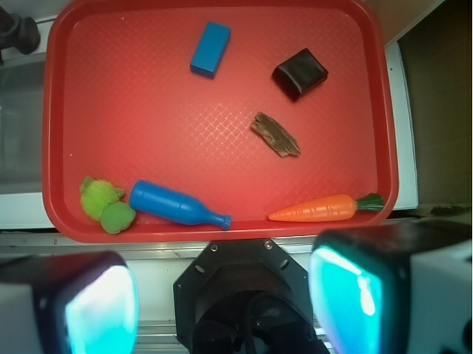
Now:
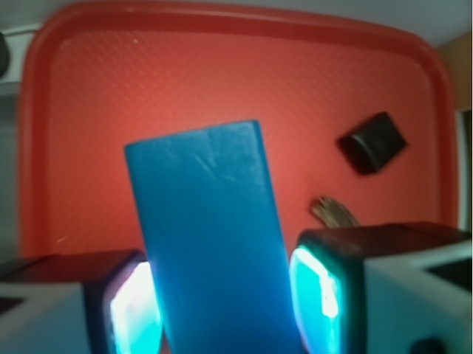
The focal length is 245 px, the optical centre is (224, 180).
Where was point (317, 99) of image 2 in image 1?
[256, 47]
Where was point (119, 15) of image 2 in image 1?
[111, 2]
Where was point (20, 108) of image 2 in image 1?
[47, 66]
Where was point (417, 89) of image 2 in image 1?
[346, 34]
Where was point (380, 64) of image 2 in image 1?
[310, 18]
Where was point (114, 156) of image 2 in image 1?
[108, 95]
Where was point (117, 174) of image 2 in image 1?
[110, 107]
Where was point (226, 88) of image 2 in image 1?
[185, 44]
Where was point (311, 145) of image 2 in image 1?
[252, 81]
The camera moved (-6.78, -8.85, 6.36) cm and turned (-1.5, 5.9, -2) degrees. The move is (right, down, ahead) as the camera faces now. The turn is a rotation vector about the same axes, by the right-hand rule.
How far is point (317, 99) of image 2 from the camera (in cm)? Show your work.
In image 1: (256, 47)
Lens distortion: small
With the camera's turn undone = (256, 47) rotated by (1.5, -5.9, 2) degrees = (236, 41)
Parallax in x = 236 − 317 = -81 px
Pixels from centre = 236 − 224 = 12 px
Depth = (focal length × move right − pixels from centre × move ahead) / parallax = (245 × (-6.78) − 12 × 6.36) / (-81) = (-1661.1 − 76.32) / (-81) = -1737.42 / (-81) = 21.4 cm
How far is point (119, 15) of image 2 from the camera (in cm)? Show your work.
In image 1: (111, 2)
Lens distortion: too large to triangulate
Depth by eye ≈ 18.0 cm
